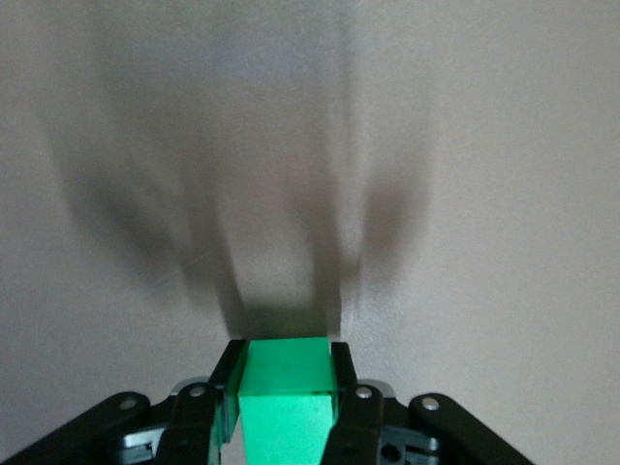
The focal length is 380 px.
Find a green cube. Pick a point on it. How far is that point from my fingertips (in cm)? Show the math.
Where the fingertips would meet: pixel (289, 378), depth ≈ 16.4 cm
Green cube: pixel (287, 391), depth ≈ 12.0 cm
Forward = object depth − fingertip depth = 12.0 − 16.4 = -4.4 cm
Right of the fingertips ≈ 0.2 cm
Down from the fingertips ≈ -1.2 cm
Total distance = √(forward² + right² + down²) = √((-4.4)² + 0.2² + (-1.2)²) = 4.6 cm
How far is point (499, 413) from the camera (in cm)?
17.6
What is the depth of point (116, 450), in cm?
10.1
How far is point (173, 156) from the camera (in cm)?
13.6
